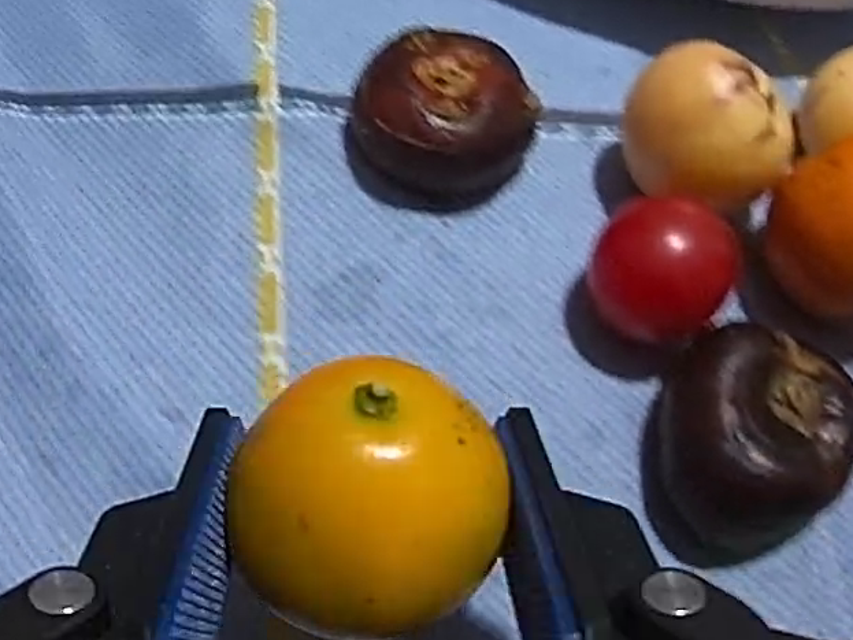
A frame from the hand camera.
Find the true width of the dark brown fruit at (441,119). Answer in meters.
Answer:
0.040
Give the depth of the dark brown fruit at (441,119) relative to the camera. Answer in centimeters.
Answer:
17.7
